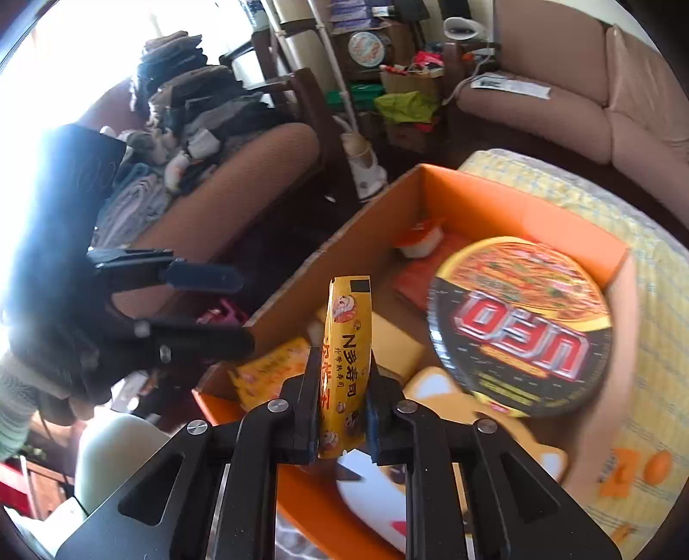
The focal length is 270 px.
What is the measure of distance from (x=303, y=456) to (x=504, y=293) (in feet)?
0.601

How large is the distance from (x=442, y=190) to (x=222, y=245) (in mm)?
543

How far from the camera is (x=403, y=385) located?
16.5 centimetres

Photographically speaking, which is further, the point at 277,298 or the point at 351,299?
the point at 277,298

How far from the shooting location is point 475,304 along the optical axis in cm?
17.8

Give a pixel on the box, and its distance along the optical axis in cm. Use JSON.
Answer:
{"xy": [508, 207], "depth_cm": 20.5}

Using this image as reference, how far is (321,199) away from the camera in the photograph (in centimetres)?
79.6

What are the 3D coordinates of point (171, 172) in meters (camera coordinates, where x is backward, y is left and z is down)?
(-0.536, 0.427, -0.291)

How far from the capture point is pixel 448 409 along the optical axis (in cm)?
14.4

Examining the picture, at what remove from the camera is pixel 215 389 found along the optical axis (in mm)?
167

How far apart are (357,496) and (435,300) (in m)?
0.149

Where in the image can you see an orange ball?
(657, 468)

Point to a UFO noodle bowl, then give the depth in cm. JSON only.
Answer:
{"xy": [517, 319], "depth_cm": 16.0}

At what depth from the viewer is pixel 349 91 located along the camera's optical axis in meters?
0.898

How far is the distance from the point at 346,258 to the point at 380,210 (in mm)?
56

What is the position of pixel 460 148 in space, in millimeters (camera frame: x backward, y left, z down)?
(-925, -519, -580)

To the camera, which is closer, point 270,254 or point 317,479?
point 317,479

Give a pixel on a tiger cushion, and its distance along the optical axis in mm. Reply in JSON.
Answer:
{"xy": [452, 409], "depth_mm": 143}

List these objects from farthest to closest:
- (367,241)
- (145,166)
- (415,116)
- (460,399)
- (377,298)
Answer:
(415,116) → (145,166) → (377,298) → (367,241) → (460,399)

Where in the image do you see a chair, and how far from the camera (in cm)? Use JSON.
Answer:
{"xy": [215, 190], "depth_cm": 56.0}

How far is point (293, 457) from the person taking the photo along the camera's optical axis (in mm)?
68

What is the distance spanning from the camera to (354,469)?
0.137 metres
